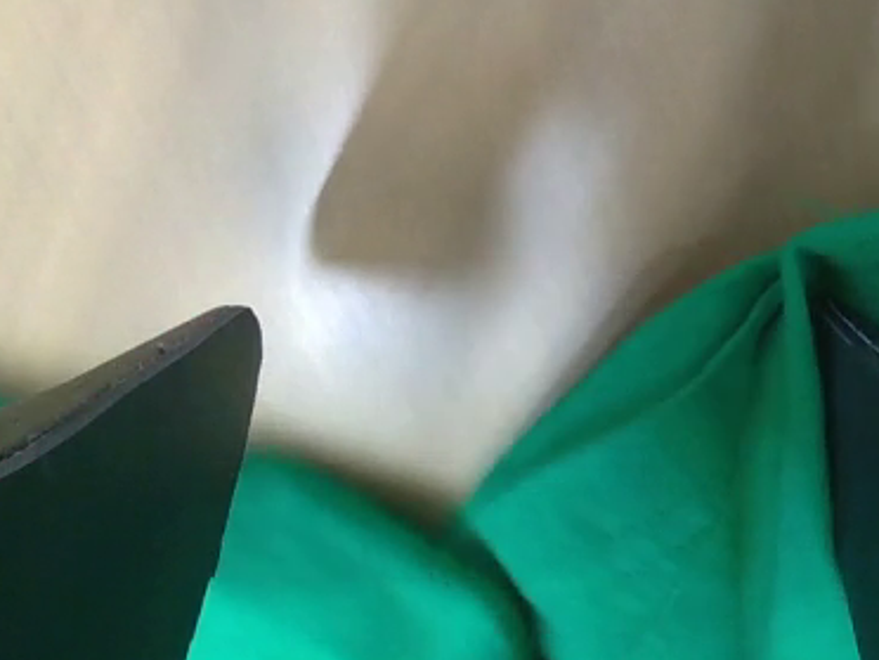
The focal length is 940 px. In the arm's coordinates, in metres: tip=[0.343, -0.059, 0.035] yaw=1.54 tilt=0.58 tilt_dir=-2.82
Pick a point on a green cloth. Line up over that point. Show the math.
Green cloth: at (632, 599)
Spot straight below the gripper: (539, 297)
Offset right in the image ~ 0.018 m
Offset up in the image ~ -0.055 m
Image right, in the arm's axes = (cos(yaw), sin(yaw)) = (cos(1.54), sin(1.54)) = (0.031, 1.000)
Image up, in the arm's axes = (-sin(yaw), cos(yaw)) = (-1.000, 0.031)
Move = offset right * image right + offset up * image up = 0.018 * (0.031, 1.000) + (-0.055) * (-1.000, 0.031) = (0.056, 0.016) m
New position = tip + move = (0.343, -0.059) + (0.056, 0.016) = (0.399, -0.043) m
Distance to move = sqrt(0.056**2 + 0.016**2) = 0.058 m
Lined up already (within 0.02 m)? 0.058 >= 0.02, so no
